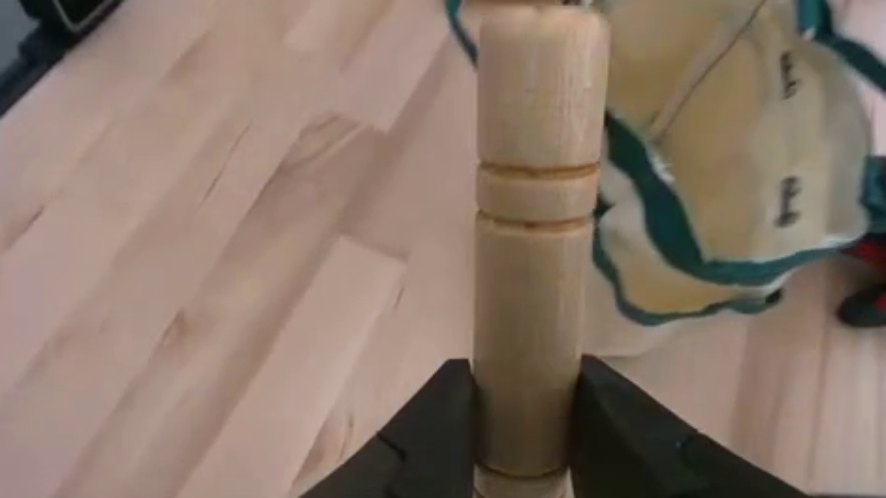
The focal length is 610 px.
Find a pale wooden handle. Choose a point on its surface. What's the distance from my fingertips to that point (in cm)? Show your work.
Where the fingertips would meet: at (519, 384), depth ≈ 10.9 cm
Pale wooden handle: at (542, 61), depth ≈ 7.8 cm
Forward = object depth - fingertip depth = 7.8 - 10.9 = -3.1 cm
Right of the fingertips ≈ 0.0 cm
Down from the fingertips ≈ -4.7 cm
Straight-line distance = √(forward² + right² + down²) = √((-3.1)² + 0.0² + (-4.7)²) = 5.6 cm
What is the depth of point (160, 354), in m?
0.299
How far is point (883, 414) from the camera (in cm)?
35.7
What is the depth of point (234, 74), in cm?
38.1
